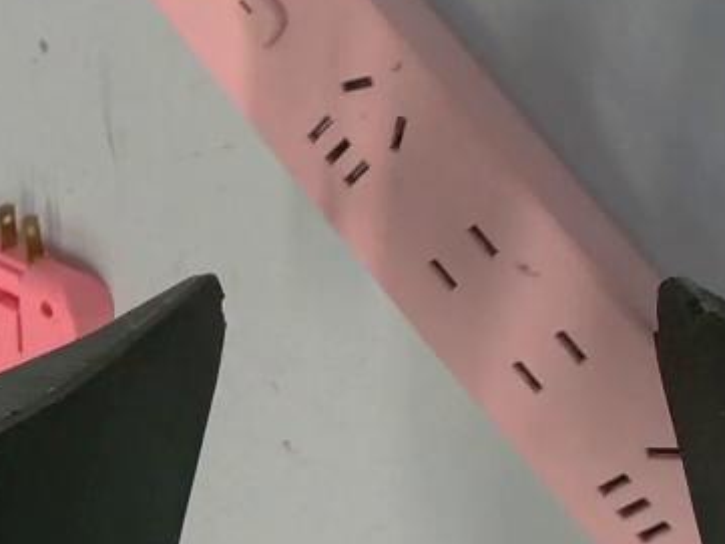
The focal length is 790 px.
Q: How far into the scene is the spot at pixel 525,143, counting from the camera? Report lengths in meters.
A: 0.166 m
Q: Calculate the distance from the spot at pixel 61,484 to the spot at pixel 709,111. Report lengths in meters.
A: 0.134 m
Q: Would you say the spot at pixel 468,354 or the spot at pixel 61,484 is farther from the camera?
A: the spot at pixel 468,354
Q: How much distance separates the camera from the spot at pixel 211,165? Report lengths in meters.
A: 0.230 m
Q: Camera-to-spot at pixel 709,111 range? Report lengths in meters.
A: 0.154 m
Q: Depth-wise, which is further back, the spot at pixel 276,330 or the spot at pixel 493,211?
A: the spot at pixel 276,330
